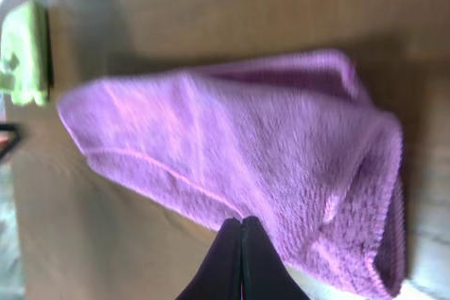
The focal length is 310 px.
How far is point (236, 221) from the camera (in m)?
0.088
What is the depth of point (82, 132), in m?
0.303
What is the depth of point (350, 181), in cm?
12.6
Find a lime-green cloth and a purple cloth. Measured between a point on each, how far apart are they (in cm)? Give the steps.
Lime-green cloth: pixel (23, 82), depth ≈ 49.6 cm
Purple cloth: pixel (260, 138), depth ≈ 15.6 cm
Gap across the image ≈ 37.0 cm
Depth gap = 49.6 - 15.6 = 34.0 cm
Straight-line distance = √(gap across the image² + depth gap²) = √(37.0² + 34.0²) = 50.2 cm
